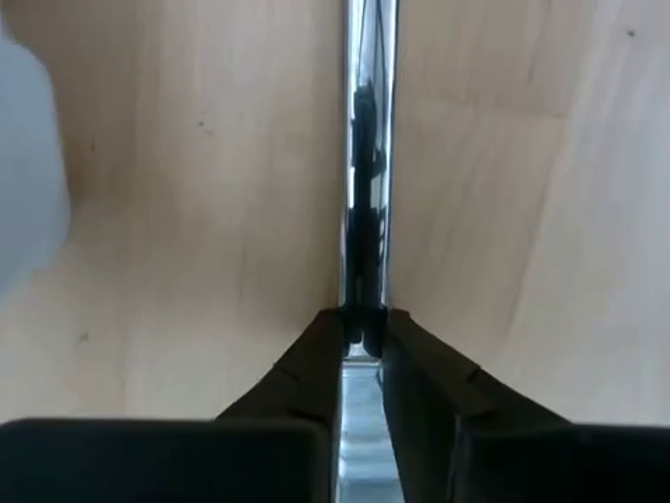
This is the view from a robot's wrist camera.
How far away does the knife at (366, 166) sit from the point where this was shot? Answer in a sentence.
It's about 4.0 inches away.

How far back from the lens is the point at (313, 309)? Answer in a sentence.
It's about 4.3 inches away.

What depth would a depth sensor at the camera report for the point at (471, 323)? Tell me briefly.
Depth: 4.5 inches.

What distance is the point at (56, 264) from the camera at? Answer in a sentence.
Its depth is about 4.1 inches.

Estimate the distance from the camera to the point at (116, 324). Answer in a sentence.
Its depth is about 4.3 inches.

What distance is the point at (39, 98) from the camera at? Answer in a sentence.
The point at (39, 98) sits about 3.4 inches away.

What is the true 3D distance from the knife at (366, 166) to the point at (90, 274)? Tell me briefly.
approx 2.8 inches

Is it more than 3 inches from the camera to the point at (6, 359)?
yep

